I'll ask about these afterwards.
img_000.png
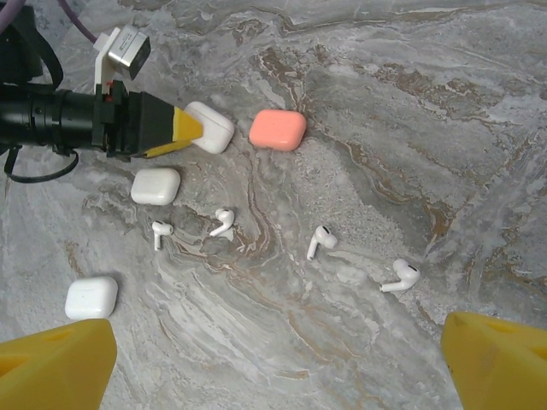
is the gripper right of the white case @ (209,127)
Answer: Yes
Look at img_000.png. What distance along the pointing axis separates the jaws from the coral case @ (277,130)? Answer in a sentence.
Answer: Only counting the approach direction, the coral case @ (277,130) is forward of the fingertip plane by 27.5 centimeters.
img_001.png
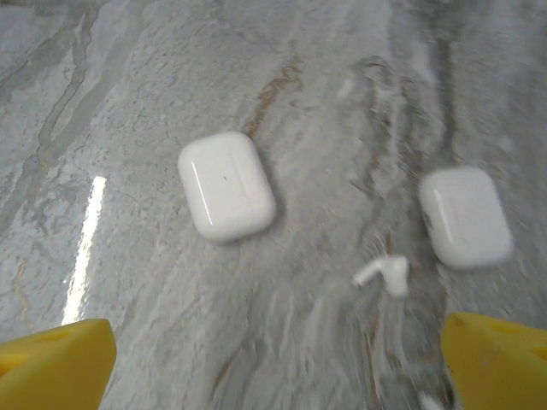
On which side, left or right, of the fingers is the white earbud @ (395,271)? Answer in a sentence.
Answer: In the photo, the white earbud @ (395,271) is found to the right of the gripper.
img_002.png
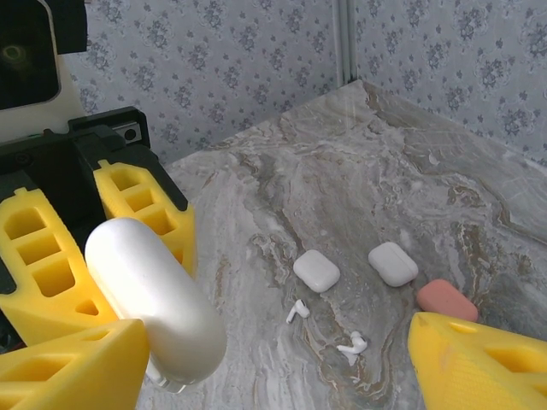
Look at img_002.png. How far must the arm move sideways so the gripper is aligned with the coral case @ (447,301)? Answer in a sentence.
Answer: The off-center distance of the coral case @ (447,301) from the gripper centerline is 18.9 centimeters to the right.
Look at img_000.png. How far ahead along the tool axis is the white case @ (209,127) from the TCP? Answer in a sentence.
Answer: The white case @ (209,127) lies ahead of the gripper tips, along the gripper axis, by 30.4 centimeters.
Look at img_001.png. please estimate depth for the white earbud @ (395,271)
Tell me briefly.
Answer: The camera depth at the white earbud @ (395,271) is 17.8 centimeters.
